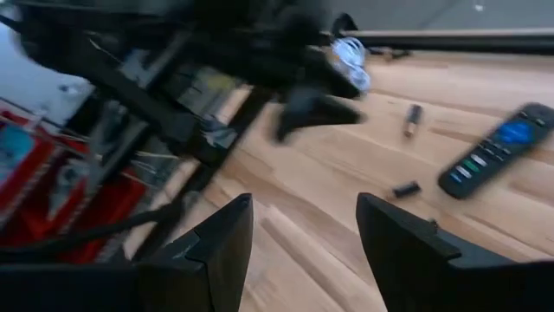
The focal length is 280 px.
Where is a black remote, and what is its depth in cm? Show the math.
Position in the image: (524, 130)
Edges: (487, 136), (509, 163)
Size in pixels = √((509 - 487)² + (163 - 136)²) = 35 px
Physical size ≈ 3.8 cm
Distance = focal length × physical size / size in pixels = 280 × 3.8 / 35 = 30.4 cm
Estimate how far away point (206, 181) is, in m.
0.68
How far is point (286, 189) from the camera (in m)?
0.52
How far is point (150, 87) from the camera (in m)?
0.98
